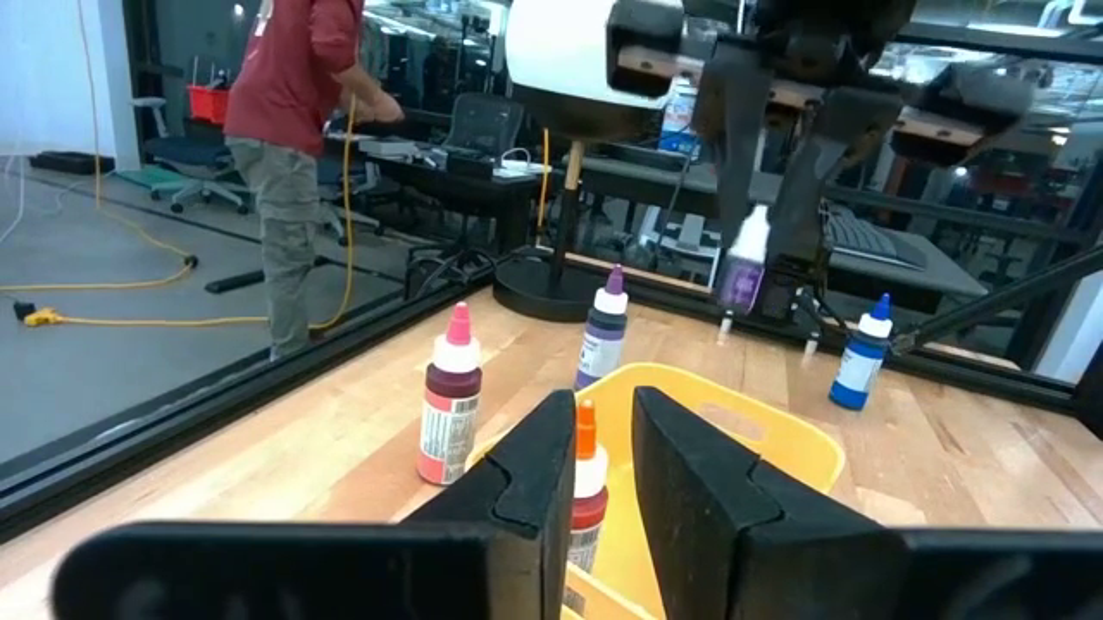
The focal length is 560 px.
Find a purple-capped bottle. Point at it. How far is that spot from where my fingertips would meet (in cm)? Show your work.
Where the fingertips would meet: pixel (608, 414), depth ≈ 11.0 cm
Purple-capped bottle: pixel (745, 260), depth ≈ 25.3 cm
Forward = object depth - fingertip depth = 25.3 - 11.0 = 14.3 cm
Right of the fingertips ≈ 7.5 cm
Down from the fingertips ≈ -4.4 cm
Total distance = sqrt(forward^2 + right^2 + down^2) = sqrt(14.3^2 + 7.5^2 + (-4.4)^2) = 16.7 cm
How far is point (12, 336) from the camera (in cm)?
206.4
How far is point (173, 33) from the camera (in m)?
4.216
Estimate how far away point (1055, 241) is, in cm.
310.4
